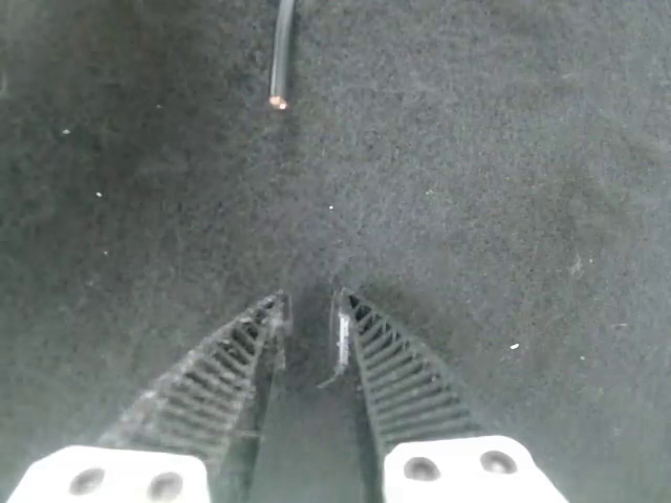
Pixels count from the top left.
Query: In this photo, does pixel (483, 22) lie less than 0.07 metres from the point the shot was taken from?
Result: No.
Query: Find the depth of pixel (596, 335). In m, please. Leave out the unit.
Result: 0.153
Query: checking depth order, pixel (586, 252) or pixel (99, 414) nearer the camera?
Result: pixel (99, 414)
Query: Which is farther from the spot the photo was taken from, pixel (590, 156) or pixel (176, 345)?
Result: pixel (590, 156)
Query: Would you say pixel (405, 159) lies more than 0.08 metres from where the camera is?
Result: Yes.
